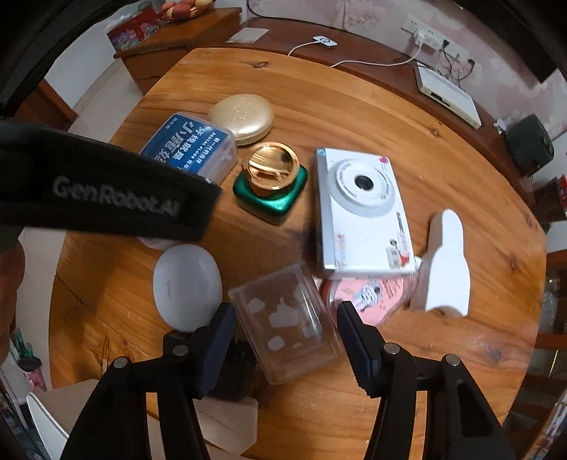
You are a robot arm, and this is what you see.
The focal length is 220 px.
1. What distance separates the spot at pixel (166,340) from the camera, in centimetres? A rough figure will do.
11 centimetres
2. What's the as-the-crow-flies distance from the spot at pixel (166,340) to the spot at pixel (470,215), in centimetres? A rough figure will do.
27 centimetres
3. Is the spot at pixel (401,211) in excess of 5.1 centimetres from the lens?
yes
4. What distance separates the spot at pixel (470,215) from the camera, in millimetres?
156 millimetres
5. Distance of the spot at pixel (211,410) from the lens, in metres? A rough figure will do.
0.10 metres
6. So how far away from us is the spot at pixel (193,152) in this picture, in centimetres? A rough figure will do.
11 centimetres
